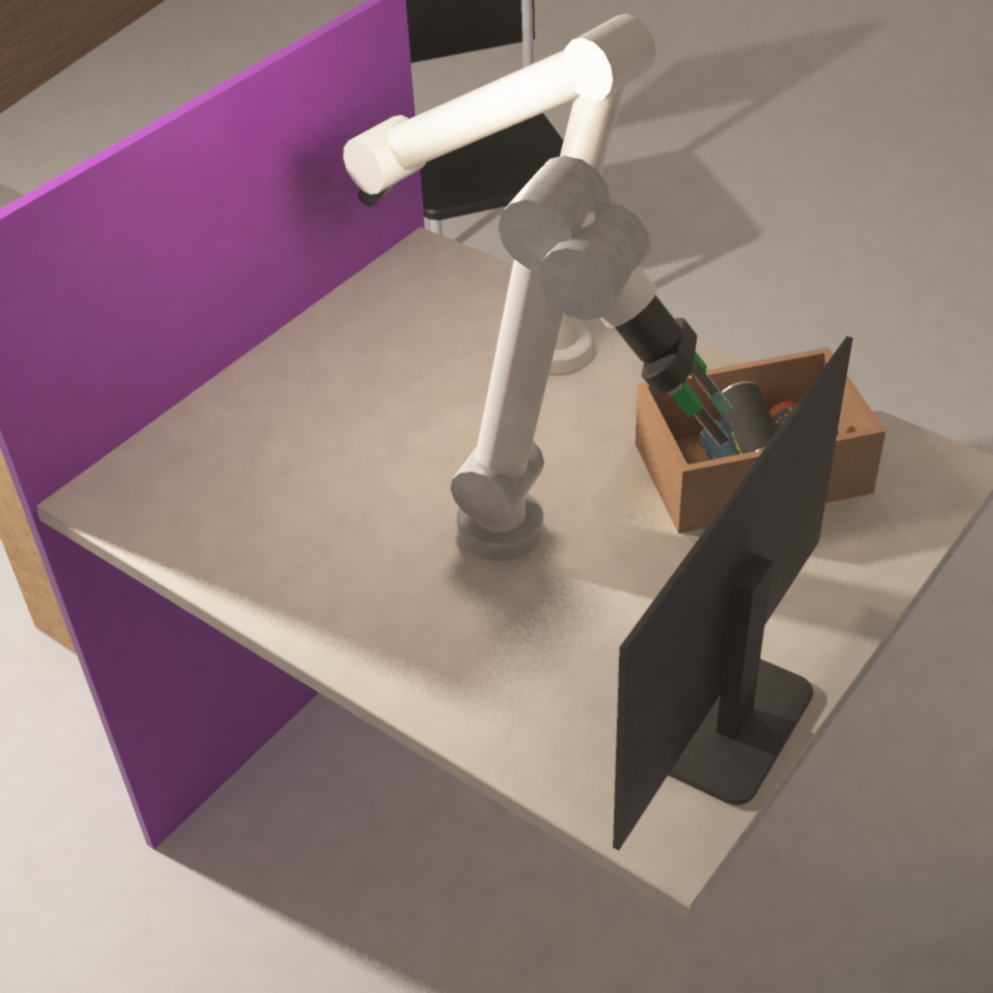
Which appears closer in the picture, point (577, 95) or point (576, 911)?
point (577, 95)

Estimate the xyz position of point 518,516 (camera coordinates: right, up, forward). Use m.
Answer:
(0.031, -0.029, 2.013)

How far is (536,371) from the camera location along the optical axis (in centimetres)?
179.5

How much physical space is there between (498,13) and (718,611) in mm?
2488

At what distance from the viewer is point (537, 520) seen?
202.9 centimetres

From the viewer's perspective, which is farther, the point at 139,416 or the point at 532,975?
the point at 532,975

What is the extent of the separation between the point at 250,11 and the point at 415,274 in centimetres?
331.3

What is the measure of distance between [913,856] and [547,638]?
3.804 ft

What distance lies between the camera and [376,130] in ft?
6.89

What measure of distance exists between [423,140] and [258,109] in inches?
11.75

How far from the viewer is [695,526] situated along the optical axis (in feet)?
6.72

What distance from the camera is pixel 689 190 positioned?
173.13 inches

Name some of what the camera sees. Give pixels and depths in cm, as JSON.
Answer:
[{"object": "monitor", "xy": [726, 627], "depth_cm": 164.8}]

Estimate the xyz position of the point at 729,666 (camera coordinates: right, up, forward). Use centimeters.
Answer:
(27.4, -20.1, 168.9)

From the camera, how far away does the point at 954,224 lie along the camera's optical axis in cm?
420.6

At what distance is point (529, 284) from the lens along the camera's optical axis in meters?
1.69

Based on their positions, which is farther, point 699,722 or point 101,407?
point 101,407

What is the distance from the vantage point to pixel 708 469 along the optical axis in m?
1.98
